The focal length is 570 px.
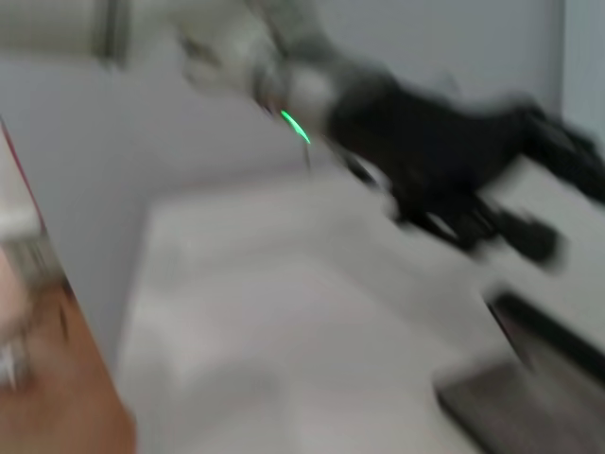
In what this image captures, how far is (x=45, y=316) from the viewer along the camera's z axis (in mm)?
1705

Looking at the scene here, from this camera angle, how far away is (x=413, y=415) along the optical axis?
371 mm

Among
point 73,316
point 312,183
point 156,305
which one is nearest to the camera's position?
point 156,305

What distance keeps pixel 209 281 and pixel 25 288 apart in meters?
1.548

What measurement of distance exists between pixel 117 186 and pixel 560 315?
58.1 centimetres

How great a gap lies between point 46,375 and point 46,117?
991mm

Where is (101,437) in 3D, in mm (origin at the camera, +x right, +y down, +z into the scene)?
(-462, 464, 1289)

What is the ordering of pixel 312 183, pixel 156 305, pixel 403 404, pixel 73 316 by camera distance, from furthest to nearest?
pixel 73 316, pixel 312 183, pixel 156 305, pixel 403 404

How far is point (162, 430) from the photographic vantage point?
1.274 ft

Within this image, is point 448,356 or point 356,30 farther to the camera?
point 356,30

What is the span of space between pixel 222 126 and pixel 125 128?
0.410ft

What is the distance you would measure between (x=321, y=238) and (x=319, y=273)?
2.41 inches

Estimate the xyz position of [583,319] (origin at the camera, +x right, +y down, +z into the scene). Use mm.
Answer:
(208, 68, 438)

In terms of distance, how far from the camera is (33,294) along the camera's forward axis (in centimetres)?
181.2

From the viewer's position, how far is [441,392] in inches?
14.95

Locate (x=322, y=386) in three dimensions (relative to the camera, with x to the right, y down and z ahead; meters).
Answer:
(0.010, 0.110, 0.402)

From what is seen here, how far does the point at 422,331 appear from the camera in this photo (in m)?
0.436

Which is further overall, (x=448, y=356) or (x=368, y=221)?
(x=368, y=221)

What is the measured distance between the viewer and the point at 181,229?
0.631 metres

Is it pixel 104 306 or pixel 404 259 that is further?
pixel 104 306

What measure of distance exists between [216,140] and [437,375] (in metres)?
0.495

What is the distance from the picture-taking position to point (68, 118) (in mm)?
727

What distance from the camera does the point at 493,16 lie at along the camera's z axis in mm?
790
